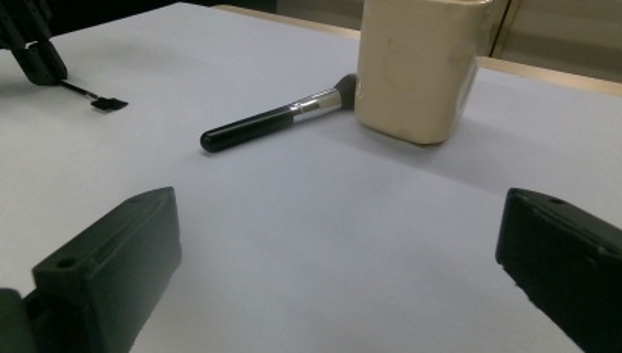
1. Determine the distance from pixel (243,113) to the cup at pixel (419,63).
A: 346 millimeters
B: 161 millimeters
B: 161 millimeters
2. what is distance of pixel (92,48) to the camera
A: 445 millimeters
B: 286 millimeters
A: 445 millimeters
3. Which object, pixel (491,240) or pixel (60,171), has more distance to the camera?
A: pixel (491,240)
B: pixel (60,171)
B: pixel (60,171)
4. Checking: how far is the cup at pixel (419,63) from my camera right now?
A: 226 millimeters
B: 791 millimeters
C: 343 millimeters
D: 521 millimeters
A: 226 millimeters
